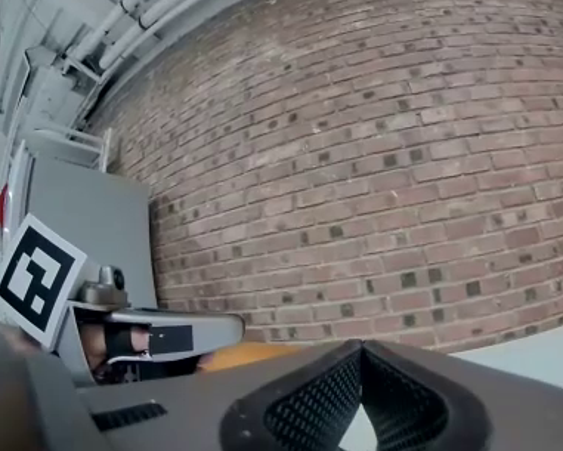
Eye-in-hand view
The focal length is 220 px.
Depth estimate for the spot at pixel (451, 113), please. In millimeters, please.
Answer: Around 495mm.
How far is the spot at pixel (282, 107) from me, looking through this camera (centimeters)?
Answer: Roughly 78.0cm from the viewpoint.
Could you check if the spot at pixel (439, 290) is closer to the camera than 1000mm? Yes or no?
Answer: Yes
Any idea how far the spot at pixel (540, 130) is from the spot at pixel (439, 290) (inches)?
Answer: Around 24.0in.
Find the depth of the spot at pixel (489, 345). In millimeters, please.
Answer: 386mm or so.
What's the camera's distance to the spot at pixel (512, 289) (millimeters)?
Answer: Its depth is about 374mm.
